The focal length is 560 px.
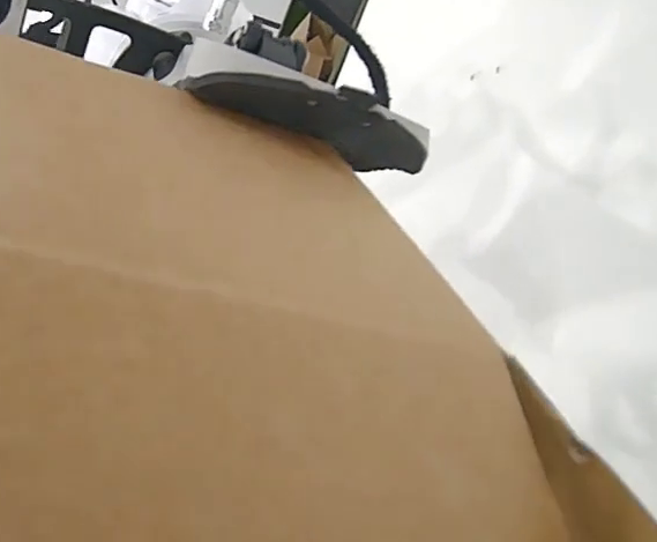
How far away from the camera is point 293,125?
129mm

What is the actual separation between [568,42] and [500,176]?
0.278 feet

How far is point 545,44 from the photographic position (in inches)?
14.76

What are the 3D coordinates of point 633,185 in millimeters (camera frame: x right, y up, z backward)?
(147, 42, -315)

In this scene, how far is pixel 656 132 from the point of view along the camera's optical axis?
30.9 cm

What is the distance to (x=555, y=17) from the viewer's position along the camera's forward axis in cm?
37.1

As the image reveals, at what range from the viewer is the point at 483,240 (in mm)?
396

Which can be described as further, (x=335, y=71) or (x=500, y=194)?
(x=335, y=71)

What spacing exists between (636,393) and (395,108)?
299 millimetres

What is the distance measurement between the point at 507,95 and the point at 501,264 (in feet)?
0.364

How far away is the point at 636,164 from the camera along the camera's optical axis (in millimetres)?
315

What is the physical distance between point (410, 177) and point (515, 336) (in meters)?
0.165

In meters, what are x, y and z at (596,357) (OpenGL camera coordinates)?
(0.130, -0.043, -0.317)

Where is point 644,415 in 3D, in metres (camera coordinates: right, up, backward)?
(0.141, -0.065, -0.292)

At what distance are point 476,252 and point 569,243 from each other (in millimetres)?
69

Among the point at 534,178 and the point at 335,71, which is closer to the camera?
the point at 534,178

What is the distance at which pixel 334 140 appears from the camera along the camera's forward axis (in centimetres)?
13.5

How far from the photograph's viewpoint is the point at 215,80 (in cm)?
11.9

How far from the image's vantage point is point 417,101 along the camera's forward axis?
0.480 meters

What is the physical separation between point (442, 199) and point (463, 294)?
7.5cm
